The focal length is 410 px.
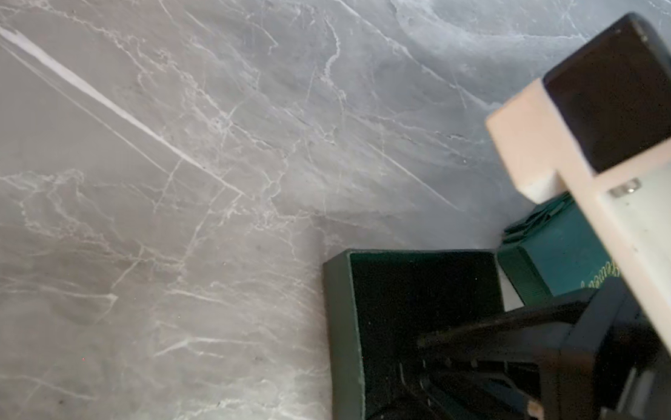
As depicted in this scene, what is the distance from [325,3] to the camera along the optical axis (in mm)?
252

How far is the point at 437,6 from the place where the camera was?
11.24 inches

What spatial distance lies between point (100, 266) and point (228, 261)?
0.170ft

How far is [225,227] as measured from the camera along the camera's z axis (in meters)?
0.19

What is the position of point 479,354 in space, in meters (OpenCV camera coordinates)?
(0.052, 0.049, 0.147)

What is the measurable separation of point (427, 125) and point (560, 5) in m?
0.19

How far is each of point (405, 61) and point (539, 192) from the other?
6.50 inches

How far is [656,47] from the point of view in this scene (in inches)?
4.00

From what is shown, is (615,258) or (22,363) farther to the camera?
(22,363)

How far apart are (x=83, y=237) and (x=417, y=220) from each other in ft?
0.54

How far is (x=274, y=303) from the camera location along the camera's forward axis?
0.19 metres

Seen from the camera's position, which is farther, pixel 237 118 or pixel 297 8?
pixel 297 8

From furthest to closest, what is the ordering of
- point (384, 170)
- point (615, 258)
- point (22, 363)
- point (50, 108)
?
point (384, 170) > point (50, 108) > point (22, 363) > point (615, 258)

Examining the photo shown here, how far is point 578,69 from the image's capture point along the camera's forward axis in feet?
0.36

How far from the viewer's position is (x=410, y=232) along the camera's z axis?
228 millimetres

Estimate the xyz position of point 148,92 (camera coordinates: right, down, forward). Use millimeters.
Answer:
(-91, -53, 199)

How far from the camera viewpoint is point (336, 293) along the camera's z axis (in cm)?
19.1

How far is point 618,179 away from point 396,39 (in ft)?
0.61

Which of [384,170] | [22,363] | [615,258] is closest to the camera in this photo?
[615,258]

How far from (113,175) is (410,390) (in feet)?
0.52

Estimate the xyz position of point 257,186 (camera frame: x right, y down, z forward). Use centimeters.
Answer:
(-3.9, -1.1, 20.5)

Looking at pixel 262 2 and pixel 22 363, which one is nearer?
pixel 22 363

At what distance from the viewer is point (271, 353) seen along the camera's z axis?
0.607 feet
